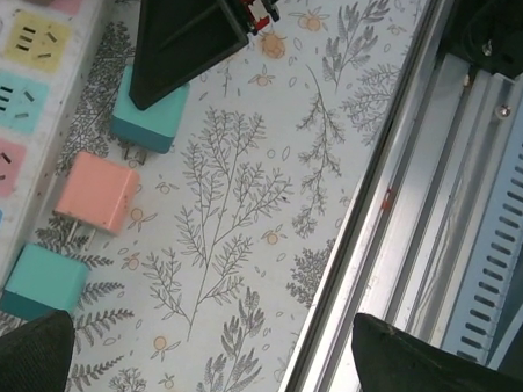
The pink plug at (96, 194) has a width of 4 cm.
The camera sees the teal plug at (147, 115) at a depth of 29 cm.
Depth comparison of the aluminium rail and the pink plug at (96, 194): the farther is the aluminium rail.
